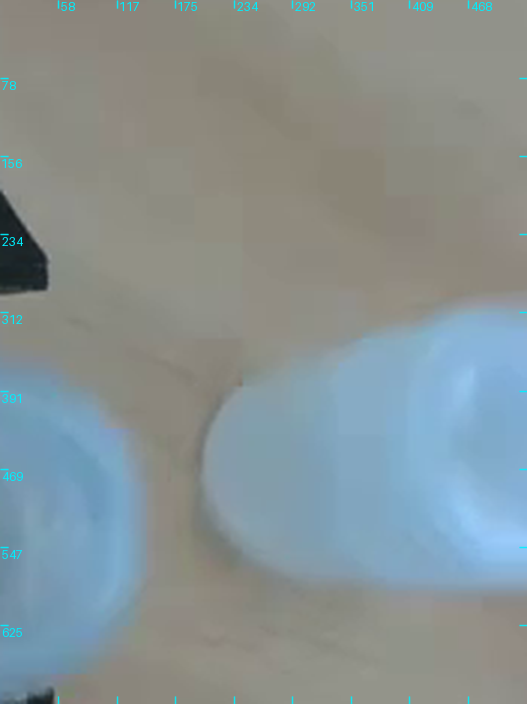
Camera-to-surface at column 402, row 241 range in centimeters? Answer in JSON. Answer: {"result_cm": 16.8}
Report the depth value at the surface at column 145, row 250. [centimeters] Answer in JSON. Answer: {"result_cm": 15.0}
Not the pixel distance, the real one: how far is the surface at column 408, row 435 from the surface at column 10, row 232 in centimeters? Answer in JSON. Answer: {"result_cm": 4.8}
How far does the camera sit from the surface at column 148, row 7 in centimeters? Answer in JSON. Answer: {"result_cm": 15.6}
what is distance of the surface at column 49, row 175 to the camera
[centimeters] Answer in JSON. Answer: {"result_cm": 14.5}
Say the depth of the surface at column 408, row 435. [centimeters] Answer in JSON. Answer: {"result_cm": 10.8}
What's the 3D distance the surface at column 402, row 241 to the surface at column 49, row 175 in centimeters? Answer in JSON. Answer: {"result_cm": 6.1}
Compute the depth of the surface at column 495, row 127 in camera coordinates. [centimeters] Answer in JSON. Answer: {"result_cm": 18.0}
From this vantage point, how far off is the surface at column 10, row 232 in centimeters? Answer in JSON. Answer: {"result_cm": 9.2}
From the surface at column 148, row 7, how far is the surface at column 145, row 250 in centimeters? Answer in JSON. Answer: {"result_cm": 4.0}
